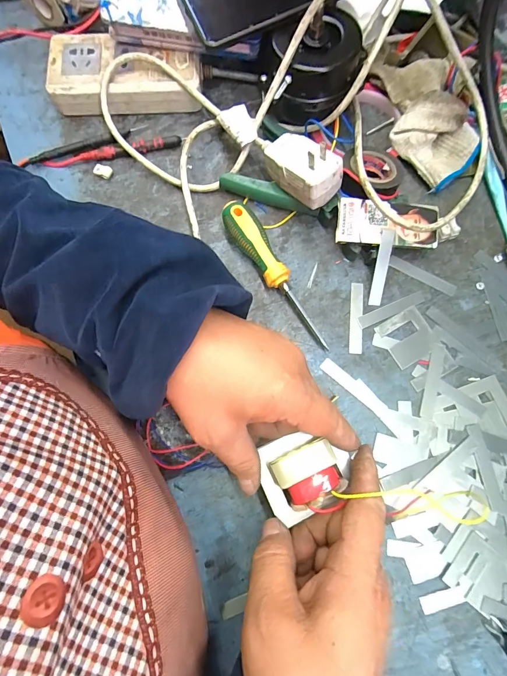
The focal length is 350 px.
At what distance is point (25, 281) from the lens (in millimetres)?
213

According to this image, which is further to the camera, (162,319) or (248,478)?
(248,478)

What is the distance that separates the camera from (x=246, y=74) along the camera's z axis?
37.0cm

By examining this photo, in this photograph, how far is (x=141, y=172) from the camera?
0.357 meters

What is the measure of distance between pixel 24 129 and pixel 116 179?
0.393ft

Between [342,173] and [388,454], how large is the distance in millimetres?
237

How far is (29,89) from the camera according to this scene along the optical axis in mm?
377

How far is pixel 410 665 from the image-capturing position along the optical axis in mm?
261

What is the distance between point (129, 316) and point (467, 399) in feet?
0.926

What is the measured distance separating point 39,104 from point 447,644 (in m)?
0.617

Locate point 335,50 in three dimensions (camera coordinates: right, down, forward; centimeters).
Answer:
(7.1, -24.7, 30.1)

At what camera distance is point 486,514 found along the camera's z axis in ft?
0.909

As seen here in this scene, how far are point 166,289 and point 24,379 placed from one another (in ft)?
0.303

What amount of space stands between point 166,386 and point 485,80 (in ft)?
1.293

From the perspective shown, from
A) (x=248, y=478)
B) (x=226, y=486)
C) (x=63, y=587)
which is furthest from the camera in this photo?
(x=226, y=486)

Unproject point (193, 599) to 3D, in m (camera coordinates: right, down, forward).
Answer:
(-0.037, 0.160, 0.215)

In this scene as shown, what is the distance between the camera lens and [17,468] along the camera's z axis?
15.5 centimetres

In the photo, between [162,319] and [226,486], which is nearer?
[162,319]

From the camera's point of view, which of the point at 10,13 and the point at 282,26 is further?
the point at 10,13

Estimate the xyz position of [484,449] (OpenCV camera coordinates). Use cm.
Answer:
(19.1, 9.2, 29.1)

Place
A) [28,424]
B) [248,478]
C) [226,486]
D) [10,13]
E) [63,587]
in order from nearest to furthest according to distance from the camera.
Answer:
1. [63,587]
2. [28,424]
3. [248,478]
4. [226,486]
5. [10,13]

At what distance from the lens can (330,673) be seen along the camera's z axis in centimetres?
16.4

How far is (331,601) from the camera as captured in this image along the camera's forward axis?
0.585ft
